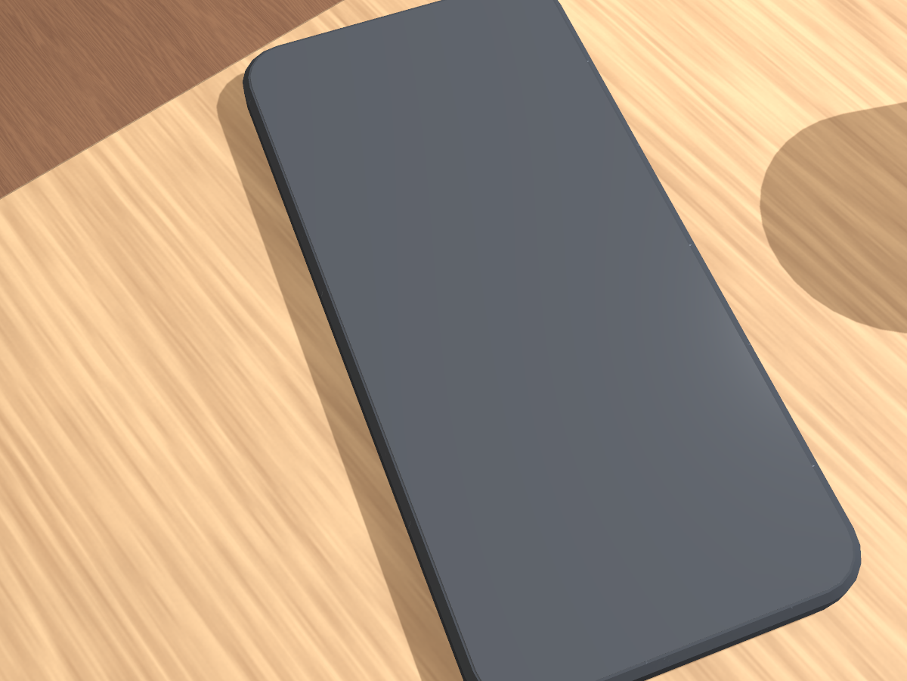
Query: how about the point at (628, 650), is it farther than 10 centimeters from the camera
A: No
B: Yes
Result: B: Yes
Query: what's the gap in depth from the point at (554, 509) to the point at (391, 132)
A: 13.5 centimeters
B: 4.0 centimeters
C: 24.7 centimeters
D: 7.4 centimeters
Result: B: 4.0 centimeters
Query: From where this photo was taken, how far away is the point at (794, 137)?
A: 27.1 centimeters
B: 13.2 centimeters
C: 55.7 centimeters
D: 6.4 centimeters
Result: A: 27.1 centimeters
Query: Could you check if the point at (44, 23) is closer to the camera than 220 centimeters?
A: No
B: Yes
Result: B: Yes
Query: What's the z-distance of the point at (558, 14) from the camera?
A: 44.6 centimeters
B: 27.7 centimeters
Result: B: 27.7 centimeters
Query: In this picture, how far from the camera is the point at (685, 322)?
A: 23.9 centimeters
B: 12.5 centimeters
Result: A: 23.9 centimeters
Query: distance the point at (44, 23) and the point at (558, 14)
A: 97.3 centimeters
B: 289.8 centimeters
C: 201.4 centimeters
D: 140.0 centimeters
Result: D: 140.0 centimeters
